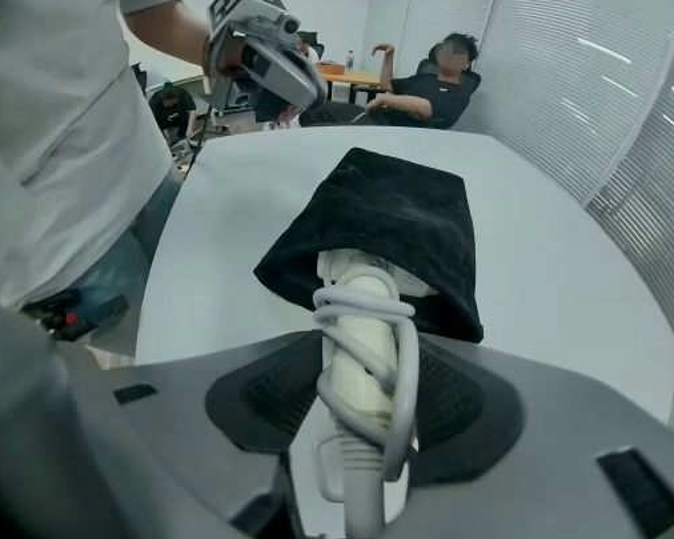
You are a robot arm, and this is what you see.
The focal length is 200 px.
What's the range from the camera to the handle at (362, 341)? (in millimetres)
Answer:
around 101 millimetres
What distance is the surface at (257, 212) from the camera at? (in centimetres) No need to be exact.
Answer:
around 29 centimetres
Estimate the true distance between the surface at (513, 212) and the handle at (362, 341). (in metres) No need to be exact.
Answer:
around 0.43 metres
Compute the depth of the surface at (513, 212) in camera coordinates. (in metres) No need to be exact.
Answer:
around 0.31 metres
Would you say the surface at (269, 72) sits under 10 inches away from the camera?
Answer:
yes
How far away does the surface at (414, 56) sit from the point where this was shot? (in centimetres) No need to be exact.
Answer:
around 119 centimetres
